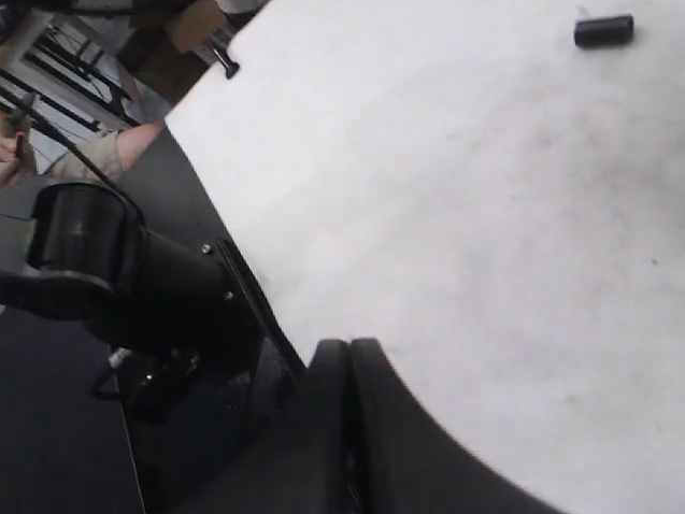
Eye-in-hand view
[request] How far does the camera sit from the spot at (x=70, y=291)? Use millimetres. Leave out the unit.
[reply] 340
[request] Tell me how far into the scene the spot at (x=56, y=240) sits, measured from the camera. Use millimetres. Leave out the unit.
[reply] 333
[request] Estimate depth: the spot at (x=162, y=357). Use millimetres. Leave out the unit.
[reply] 466
